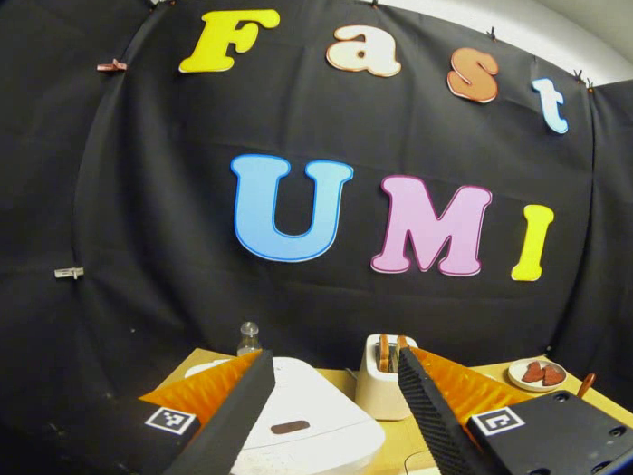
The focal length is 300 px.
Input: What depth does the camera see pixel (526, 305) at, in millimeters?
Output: 782
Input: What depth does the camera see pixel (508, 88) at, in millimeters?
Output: 703
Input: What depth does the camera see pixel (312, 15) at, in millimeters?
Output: 679
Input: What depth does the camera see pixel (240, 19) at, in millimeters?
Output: 670
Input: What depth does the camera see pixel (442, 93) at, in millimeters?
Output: 713
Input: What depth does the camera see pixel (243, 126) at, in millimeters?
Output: 728
